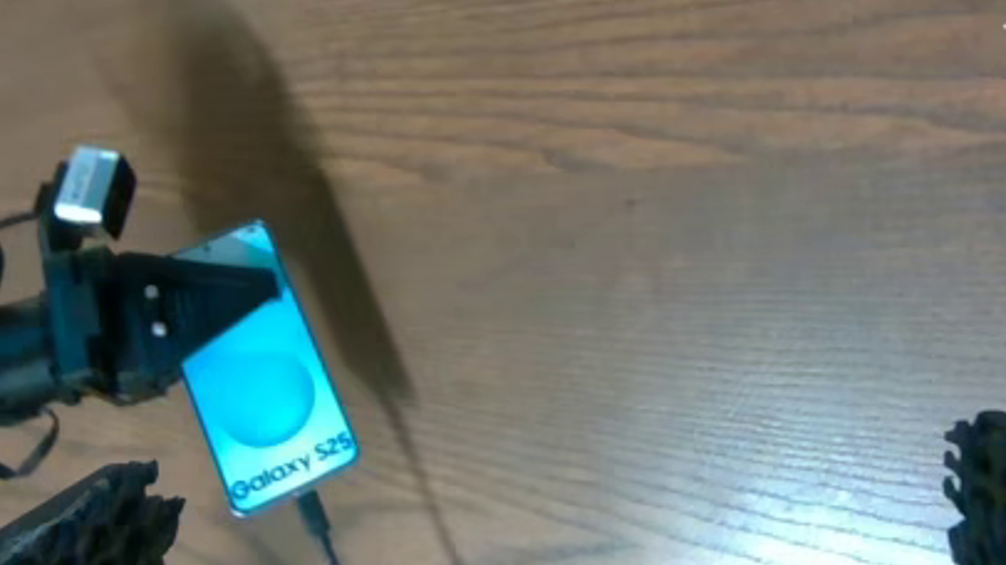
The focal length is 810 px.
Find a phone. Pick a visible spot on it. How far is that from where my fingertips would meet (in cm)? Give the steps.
Where the fingertips would meet: at (526, 509), depth ≈ 9.5 cm
Phone: at (273, 420), depth ≈ 41.7 cm
Ahead = object depth − fingertip depth = 41.7 − 9.5 = 32.2 cm
Right of the fingertips ≈ -13.2 cm
Down from the fingertips ≈ 7.2 cm
Distance = √(ahead² + right² + down²) = √(32.2² + (-13.2)² + 7.2²) = 35.5 cm
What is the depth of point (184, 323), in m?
0.415
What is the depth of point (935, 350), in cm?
31.4
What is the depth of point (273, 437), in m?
0.414
